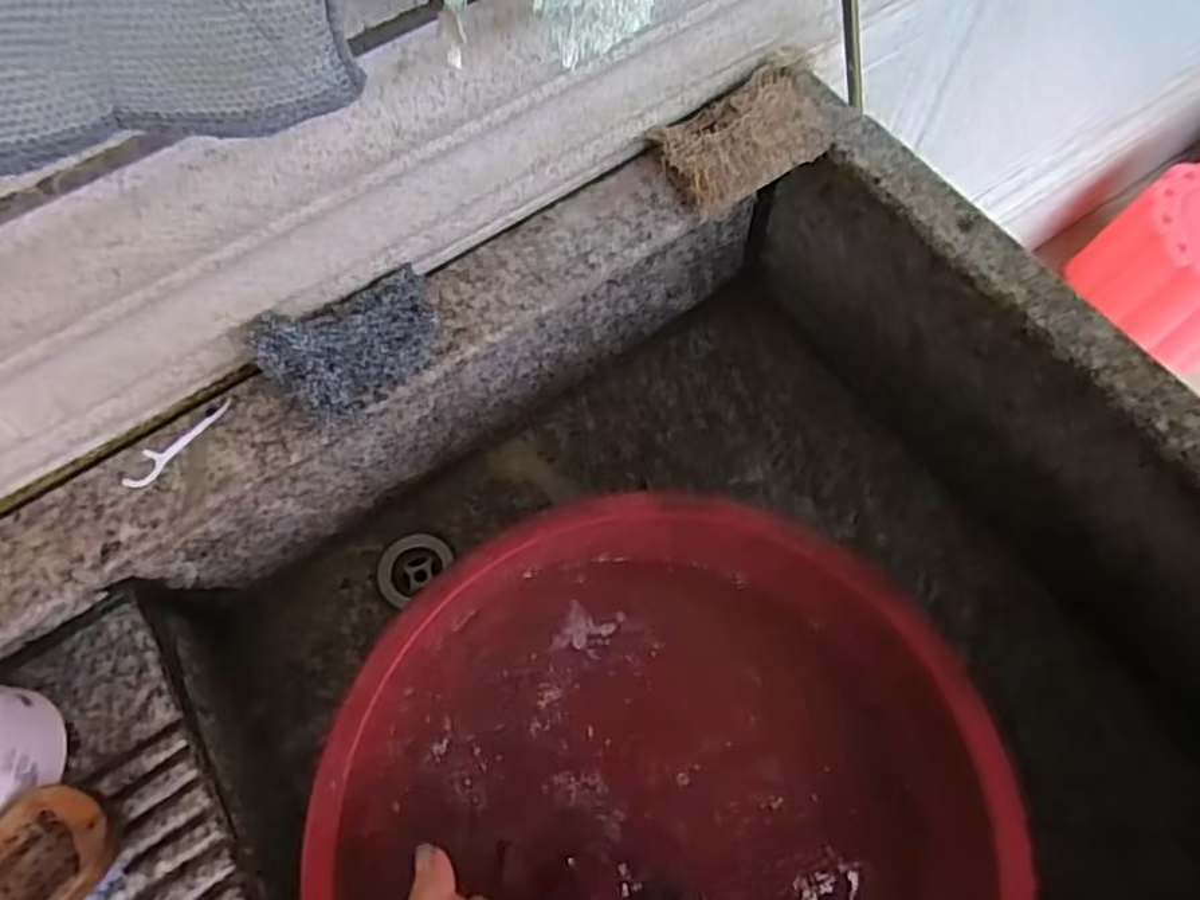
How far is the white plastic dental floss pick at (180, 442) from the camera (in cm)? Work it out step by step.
Edge pixels: (132, 489), (227, 398)
Real span ~ 7.2 cm
Apparent span = sqrt((227 - 132)**2 + (489 - 398)**2) = 132 px
Focal length ~ 790 px
Distance = focal length * real span / apparent span = 790 * 7.2 / 132 = 43.1 cm
